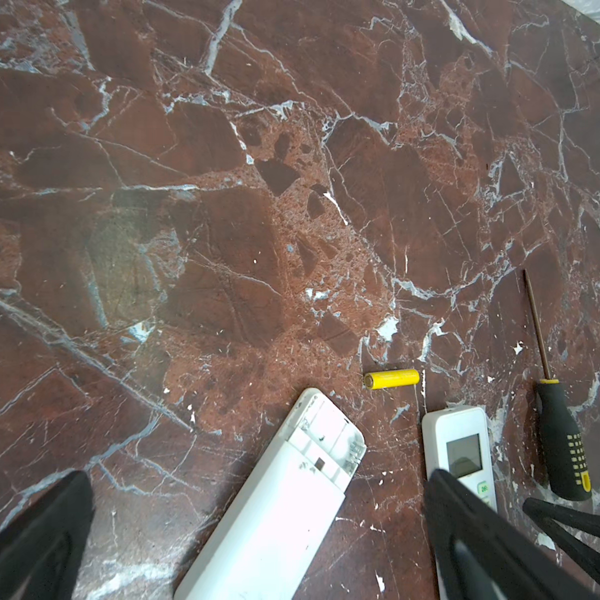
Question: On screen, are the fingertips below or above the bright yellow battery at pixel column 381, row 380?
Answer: Below

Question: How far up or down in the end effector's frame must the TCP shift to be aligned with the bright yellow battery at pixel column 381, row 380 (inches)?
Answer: Down by 2.4 inches

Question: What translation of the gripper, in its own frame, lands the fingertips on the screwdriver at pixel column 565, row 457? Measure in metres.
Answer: Right by 0.265 metres, then down by 0.154 metres, then forward by 0.136 metres

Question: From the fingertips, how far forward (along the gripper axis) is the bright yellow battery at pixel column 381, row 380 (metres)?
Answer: 0.120 metres

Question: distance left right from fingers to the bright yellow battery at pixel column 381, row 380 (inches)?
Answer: Right by 3.4 inches

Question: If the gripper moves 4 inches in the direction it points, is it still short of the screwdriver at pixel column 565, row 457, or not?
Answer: Yes

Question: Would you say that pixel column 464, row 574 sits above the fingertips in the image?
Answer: No

